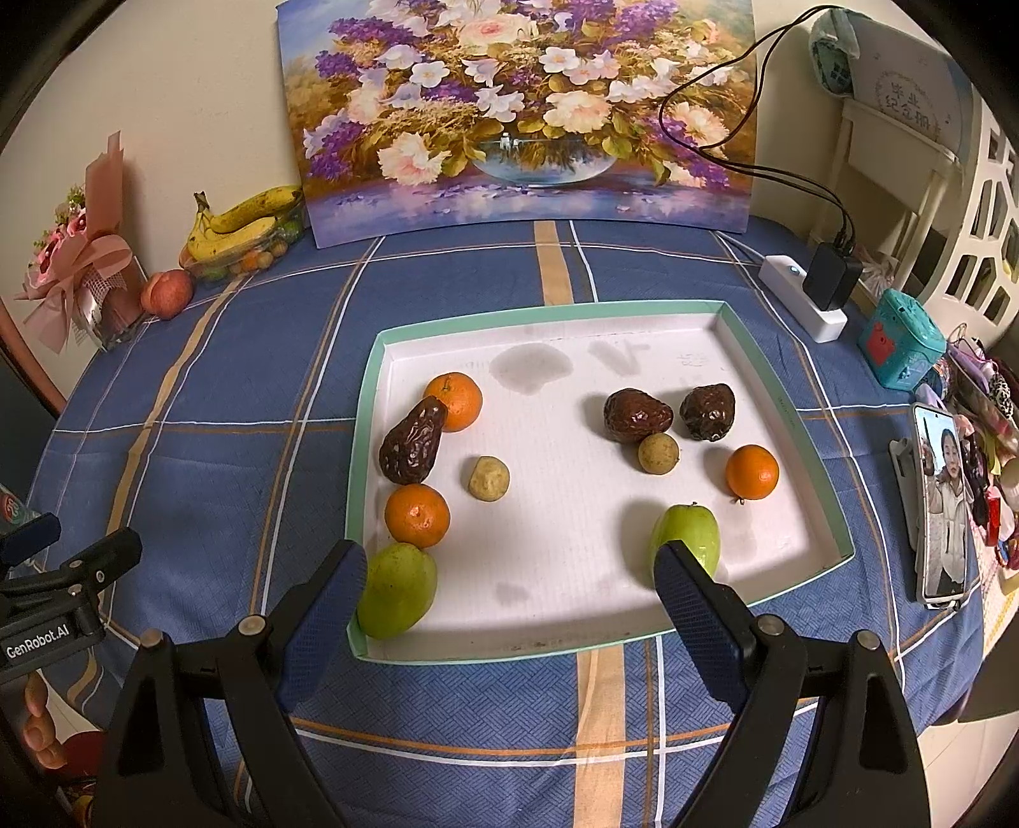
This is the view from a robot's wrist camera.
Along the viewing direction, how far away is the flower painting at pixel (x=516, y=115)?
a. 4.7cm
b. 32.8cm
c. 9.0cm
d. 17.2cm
b. 32.8cm
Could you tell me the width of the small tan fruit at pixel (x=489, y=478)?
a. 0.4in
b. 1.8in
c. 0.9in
c. 0.9in
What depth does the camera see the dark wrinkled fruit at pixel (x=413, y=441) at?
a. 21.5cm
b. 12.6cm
a. 21.5cm
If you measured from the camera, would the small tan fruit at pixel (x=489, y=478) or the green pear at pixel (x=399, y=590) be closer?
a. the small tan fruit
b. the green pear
b. the green pear
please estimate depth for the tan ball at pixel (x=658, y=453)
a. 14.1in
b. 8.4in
b. 8.4in
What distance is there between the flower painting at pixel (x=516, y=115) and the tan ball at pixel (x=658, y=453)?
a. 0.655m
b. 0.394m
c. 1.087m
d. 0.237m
b. 0.394m
